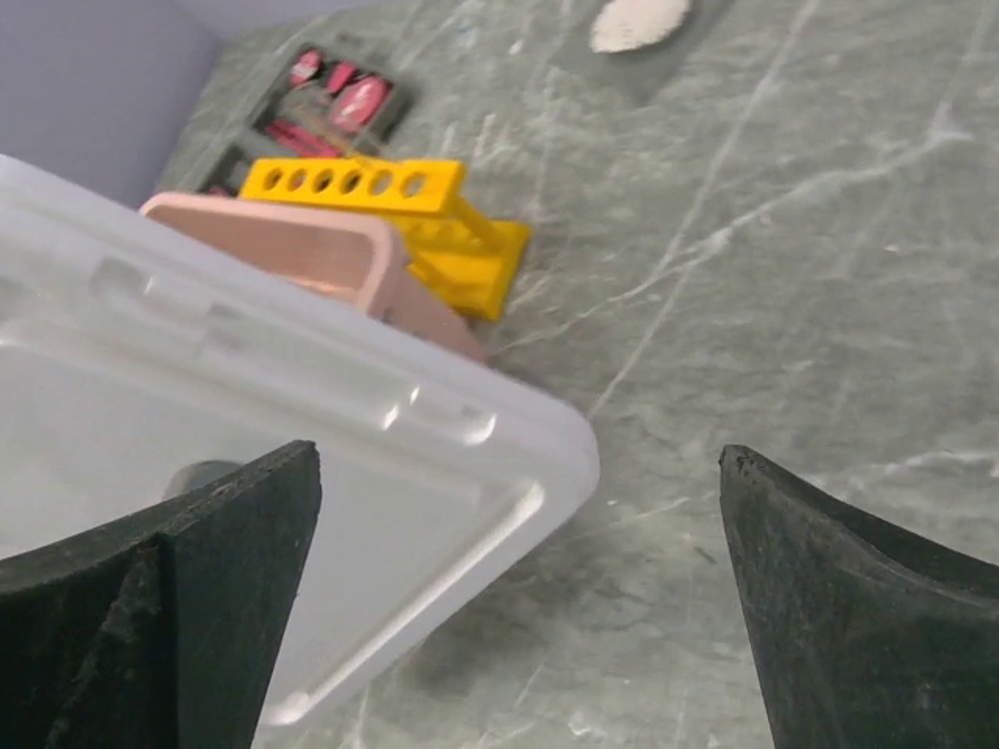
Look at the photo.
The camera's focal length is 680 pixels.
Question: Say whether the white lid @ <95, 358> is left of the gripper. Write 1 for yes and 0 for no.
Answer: 1

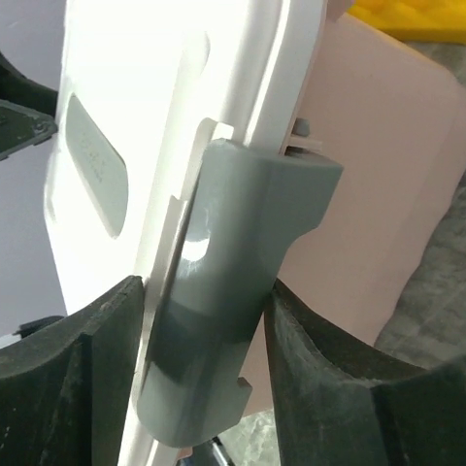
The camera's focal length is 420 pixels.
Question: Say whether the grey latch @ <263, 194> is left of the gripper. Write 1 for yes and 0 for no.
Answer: 0

